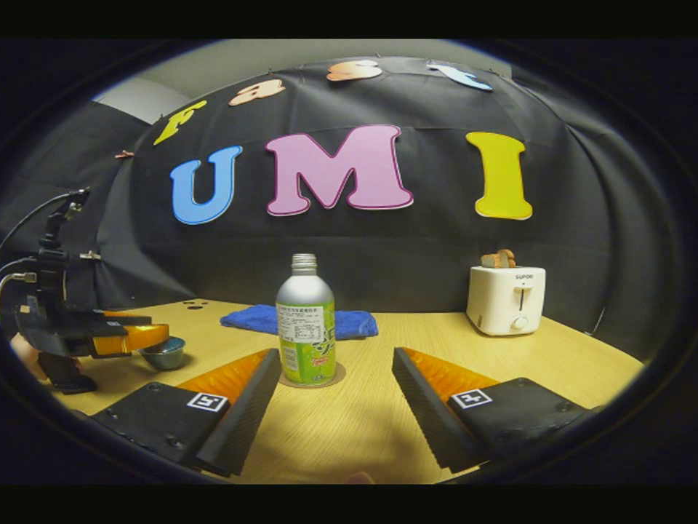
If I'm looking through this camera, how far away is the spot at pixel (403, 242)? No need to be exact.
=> 55 centimeters
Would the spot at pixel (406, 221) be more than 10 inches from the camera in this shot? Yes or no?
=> Yes
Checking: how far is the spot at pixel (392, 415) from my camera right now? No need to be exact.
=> 17 centimeters
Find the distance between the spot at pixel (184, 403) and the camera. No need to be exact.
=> 6 centimeters
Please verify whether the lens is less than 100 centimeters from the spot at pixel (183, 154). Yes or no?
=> Yes
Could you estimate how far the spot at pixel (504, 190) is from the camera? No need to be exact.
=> 48 centimeters
